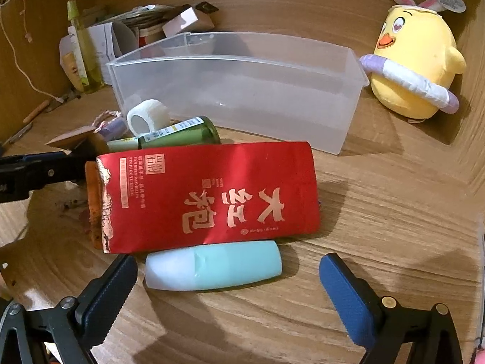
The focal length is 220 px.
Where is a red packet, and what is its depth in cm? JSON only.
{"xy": [179, 196], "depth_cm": 10.9}
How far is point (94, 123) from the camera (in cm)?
24.6
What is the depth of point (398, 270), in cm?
10.3
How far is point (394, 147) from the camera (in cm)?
18.4
